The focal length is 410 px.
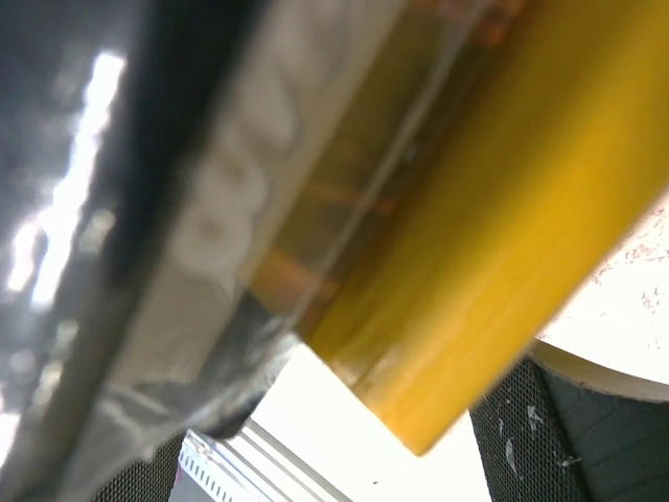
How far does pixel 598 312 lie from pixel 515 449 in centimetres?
26.9

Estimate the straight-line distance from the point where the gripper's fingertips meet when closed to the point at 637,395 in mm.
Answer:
98

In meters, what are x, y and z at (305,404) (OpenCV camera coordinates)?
(-0.030, 0.172, 0.460)

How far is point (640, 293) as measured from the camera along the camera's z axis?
29.7cm

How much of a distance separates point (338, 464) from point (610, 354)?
289 mm

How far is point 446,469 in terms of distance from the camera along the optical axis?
377mm

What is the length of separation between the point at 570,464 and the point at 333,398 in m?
0.387

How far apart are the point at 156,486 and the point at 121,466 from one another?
21mm

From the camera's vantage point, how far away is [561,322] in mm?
326

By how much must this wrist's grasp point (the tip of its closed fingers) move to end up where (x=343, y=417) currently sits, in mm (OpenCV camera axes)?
(14, 156, 285)

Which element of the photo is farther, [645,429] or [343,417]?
[343,417]

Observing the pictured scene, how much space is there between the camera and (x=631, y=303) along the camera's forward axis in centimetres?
29.9

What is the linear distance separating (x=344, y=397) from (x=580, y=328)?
0.770ft

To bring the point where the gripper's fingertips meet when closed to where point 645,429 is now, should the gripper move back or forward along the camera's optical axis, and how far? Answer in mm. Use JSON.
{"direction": "back", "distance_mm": 93}

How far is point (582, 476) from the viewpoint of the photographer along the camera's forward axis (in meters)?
0.070

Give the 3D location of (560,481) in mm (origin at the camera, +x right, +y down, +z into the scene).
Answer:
(43, 44, 77)

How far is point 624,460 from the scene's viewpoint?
0.060m

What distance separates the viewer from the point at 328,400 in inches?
17.46

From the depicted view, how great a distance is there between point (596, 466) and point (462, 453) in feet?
1.133

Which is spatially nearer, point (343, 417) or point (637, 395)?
point (637, 395)

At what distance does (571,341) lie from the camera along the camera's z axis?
12.66 inches

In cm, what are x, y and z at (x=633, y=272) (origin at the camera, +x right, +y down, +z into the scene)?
(22.2, 1.5, 29.8)

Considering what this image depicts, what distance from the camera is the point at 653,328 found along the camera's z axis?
29.4 centimetres
